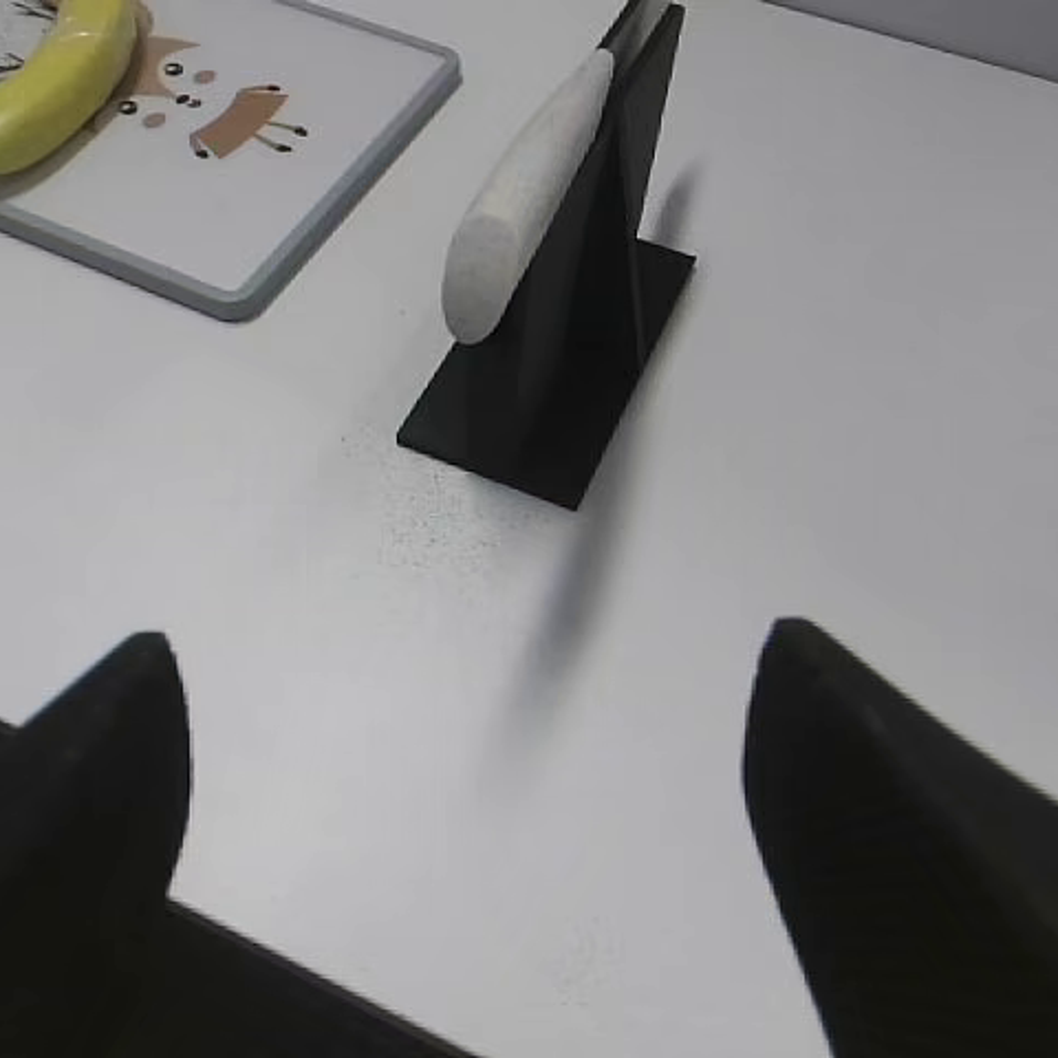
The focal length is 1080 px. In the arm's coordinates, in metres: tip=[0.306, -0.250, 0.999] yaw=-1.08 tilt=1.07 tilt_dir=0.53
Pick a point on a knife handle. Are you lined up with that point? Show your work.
Knife handle: pixel (505, 225)
Going straight down, the gripper lands: below the image
Error right in the image ≈ 0.006 m
Error up in the image ≈ 0.167 m
Image right, in the arm's axes = (cos(yaw), sin(yaw)) = (cos(-1.08), sin(-1.08)) = (0.471, -0.882)
Image up, in the arm's axes = (-sin(yaw), cos(yaw)) = (0.882, 0.471)
Move = error right × image right + error up × image up = 0.006 × (0.471, -0.882) + 0.167 × (0.882, 0.471) = (0.150, 0.073) m
Goal = tip + move = (0.306, -0.250) + (0.150, 0.073) = (0.456, -0.177) m
Length of the move = √(0.150² + 0.073²) = 0.167 m
Lined up (within 0.02 m)? 0.167 ≥ 0.02, so no
